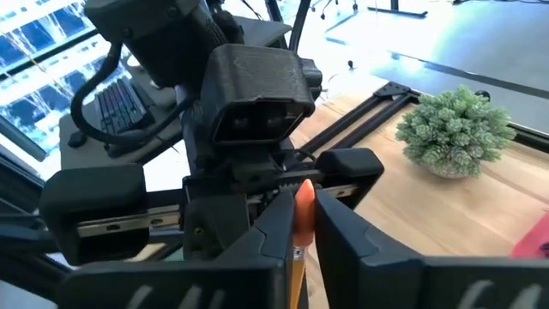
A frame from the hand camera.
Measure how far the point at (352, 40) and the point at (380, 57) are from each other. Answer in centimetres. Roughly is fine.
55 centimetres

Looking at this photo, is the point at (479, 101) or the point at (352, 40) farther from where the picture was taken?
The point at (352, 40)

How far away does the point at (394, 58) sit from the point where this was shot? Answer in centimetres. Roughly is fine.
240 centimetres

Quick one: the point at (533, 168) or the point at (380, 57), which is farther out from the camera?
The point at (380, 57)

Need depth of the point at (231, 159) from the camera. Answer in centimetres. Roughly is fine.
16 centimetres

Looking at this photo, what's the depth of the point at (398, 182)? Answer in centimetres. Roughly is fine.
51 centimetres

